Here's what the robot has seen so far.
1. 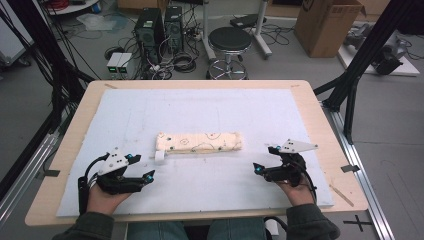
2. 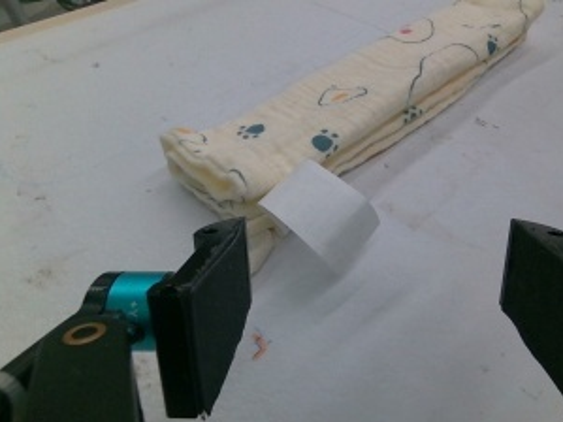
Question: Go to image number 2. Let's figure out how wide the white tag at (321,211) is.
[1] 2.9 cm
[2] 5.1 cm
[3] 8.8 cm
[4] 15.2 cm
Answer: [1] 2.9 cm

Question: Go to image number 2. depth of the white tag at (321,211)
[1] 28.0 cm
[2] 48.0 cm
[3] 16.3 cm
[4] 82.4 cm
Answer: [3] 16.3 cm

